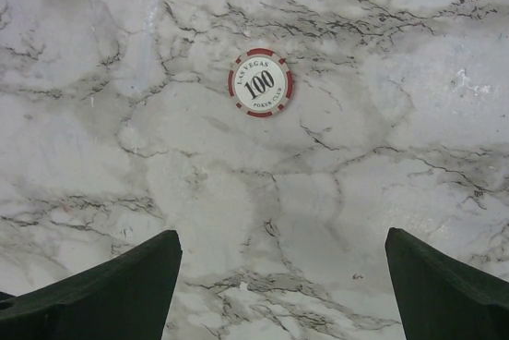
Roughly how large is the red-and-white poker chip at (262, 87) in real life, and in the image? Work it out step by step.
Actual size ≈ 4.0 cm
Edge pixels: (244, 54), (276, 112)
Size in pixels = √((276 − 244)² + (112 − 54)²) = 66 px
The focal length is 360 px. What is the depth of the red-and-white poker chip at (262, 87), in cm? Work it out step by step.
Depth = focal length × actual size ÷ size in pixels = 360 × 4.0 ÷ 66 = 21.8 cm
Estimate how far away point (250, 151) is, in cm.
24.1
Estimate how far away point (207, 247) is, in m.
0.262
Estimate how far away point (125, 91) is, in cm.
23.9
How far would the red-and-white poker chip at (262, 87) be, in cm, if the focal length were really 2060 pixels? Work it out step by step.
Depth = focal length × actual size ÷ size in pixels = 2060 × 4.0 ÷ 66 = 124.8 cm
